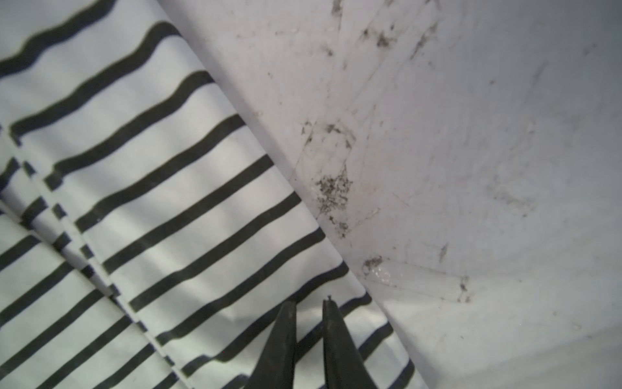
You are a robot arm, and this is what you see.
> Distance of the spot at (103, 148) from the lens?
3.2 inches
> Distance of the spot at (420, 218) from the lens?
3.8 inches
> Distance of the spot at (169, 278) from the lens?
3.6 inches
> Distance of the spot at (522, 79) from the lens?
3.3 inches
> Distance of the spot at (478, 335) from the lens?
4.2 inches
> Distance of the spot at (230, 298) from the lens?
3.7 inches
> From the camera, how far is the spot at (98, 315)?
4.1 inches
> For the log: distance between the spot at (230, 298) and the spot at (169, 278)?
1.0 inches
